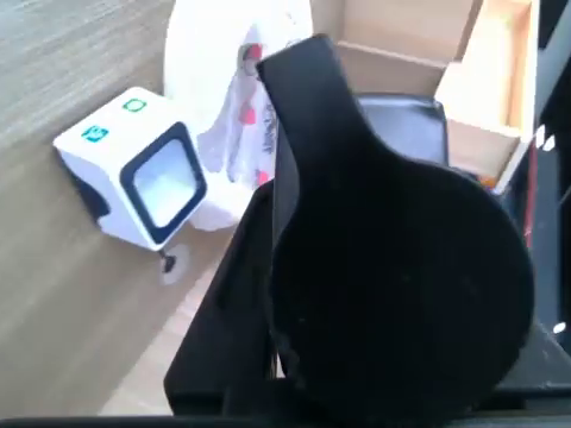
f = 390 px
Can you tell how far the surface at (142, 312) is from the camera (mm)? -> 494 millimetres
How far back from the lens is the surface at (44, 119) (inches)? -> 11.7 inches
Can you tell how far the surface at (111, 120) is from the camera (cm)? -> 32.5 centimetres
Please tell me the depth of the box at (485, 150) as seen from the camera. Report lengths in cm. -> 82.8 centimetres
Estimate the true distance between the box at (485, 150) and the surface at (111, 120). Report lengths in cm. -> 77.2 centimetres
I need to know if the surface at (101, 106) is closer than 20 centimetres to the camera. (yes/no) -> No
